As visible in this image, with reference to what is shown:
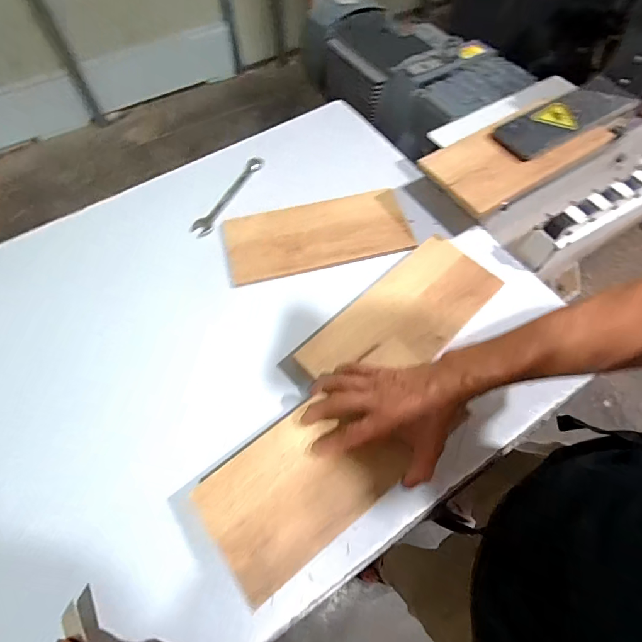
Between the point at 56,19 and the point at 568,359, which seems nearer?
the point at 568,359

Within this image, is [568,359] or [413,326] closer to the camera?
[568,359]

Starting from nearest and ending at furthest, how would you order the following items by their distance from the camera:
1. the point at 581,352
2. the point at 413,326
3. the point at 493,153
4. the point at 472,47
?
the point at 581,352, the point at 413,326, the point at 493,153, the point at 472,47

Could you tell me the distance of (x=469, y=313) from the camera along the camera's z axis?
1.796 feet

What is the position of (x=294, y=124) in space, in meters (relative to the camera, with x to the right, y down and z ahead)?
(-0.055, -0.401, 0.781)

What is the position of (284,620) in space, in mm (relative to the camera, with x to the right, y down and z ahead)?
(-39, 321, 408)

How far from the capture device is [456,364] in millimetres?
401

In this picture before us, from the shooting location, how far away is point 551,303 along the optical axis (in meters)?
0.581

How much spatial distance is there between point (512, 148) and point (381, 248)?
0.822 feet

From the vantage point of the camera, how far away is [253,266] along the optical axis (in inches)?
23.63

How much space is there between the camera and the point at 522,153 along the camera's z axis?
590mm

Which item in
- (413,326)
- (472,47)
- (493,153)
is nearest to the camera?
(413,326)

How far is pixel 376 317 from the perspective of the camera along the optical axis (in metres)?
0.527

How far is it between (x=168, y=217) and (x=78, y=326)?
0.268 metres

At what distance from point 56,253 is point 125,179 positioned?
71.78 inches

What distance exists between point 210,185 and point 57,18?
2156 mm

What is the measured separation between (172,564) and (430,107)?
914 millimetres

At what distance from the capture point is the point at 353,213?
2.133 feet

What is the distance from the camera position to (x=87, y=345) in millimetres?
715

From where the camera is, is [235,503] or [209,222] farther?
[209,222]

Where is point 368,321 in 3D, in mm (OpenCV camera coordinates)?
(65, 0, 524)

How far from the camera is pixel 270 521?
1.260ft

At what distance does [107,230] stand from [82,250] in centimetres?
6.0
